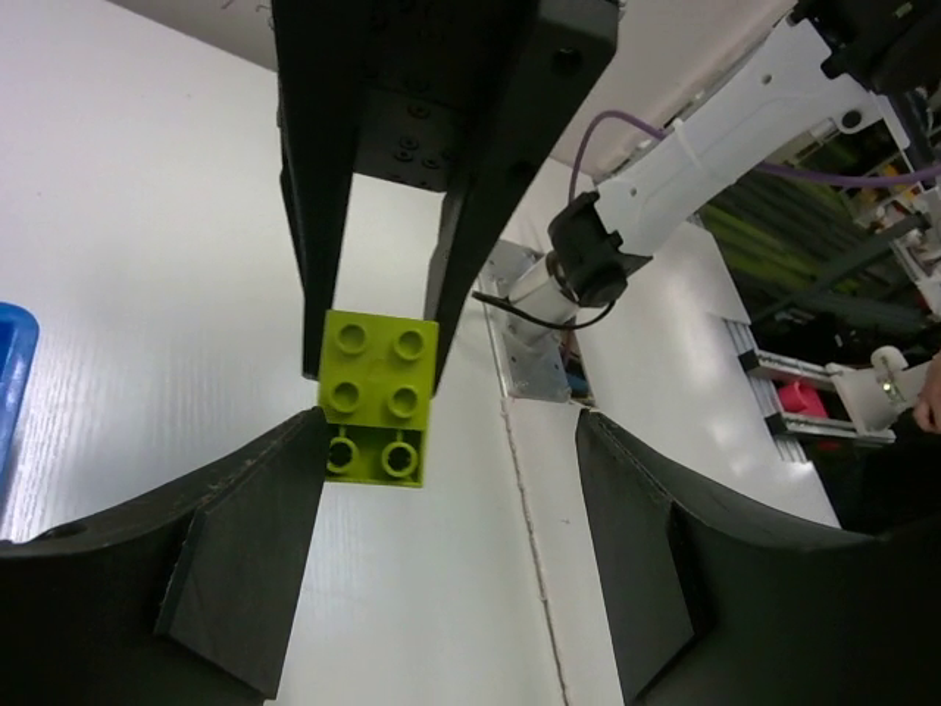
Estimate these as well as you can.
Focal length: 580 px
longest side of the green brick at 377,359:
0.047 meters
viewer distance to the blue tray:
0.269 meters
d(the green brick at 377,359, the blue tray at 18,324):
0.216 meters
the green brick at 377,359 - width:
0.031 meters
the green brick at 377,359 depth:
0.163 meters
